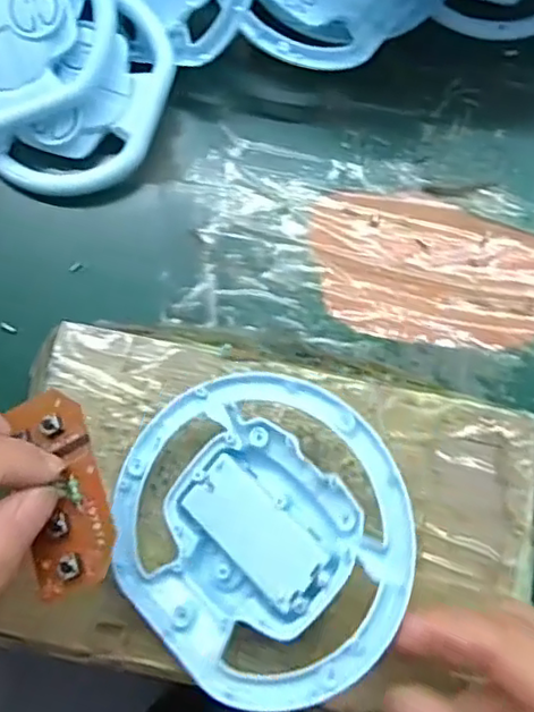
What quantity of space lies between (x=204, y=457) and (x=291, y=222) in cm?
12.2

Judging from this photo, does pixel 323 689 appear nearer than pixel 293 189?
Yes

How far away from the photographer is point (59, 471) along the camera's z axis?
211mm

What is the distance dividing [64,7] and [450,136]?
198mm

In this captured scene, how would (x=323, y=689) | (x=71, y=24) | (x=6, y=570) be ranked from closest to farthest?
(x=6, y=570), (x=323, y=689), (x=71, y=24)

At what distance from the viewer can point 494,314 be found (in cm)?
32.5

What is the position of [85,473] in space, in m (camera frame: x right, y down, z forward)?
(-0.057, 0.034, 0.215)

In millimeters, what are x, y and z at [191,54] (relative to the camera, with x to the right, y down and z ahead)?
(-36, -142, 298)

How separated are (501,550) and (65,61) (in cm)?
28.1

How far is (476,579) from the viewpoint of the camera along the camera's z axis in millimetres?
283

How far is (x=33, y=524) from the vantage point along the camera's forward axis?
0.667ft

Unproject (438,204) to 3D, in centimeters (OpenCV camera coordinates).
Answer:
(8.3, -7.6, 32.9)

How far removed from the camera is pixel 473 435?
291mm

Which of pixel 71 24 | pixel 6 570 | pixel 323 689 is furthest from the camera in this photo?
pixel 71 24

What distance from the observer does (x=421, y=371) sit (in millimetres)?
316

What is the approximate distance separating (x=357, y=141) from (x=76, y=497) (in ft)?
0.714

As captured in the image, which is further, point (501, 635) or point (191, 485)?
point (191, 485)

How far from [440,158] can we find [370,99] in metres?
0.047

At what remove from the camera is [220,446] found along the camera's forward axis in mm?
261

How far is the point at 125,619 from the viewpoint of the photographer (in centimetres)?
26.7

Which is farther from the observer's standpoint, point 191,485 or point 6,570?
point 191,485

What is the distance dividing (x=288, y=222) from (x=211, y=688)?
19.0 cm

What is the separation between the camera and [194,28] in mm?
295
